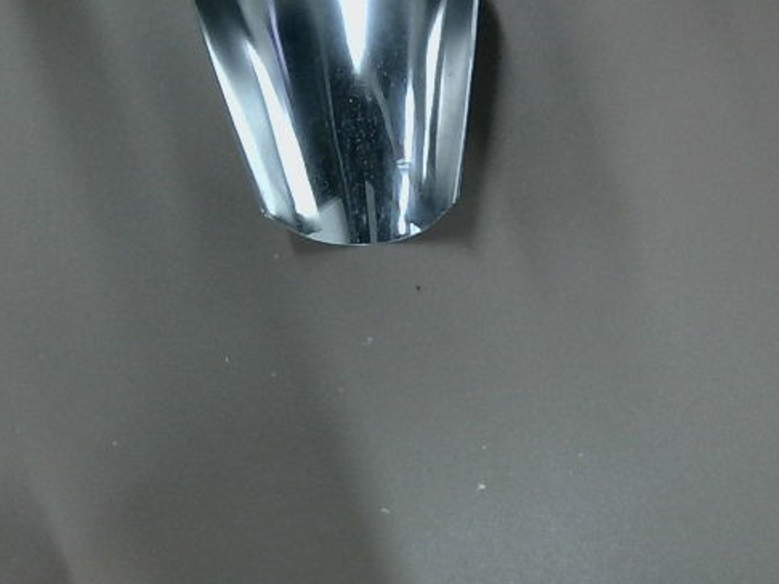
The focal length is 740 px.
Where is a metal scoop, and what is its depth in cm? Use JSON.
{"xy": [335, 4], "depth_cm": 25.4}
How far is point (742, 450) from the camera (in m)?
0.283
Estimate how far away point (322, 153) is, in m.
0.263
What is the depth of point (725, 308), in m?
0.282
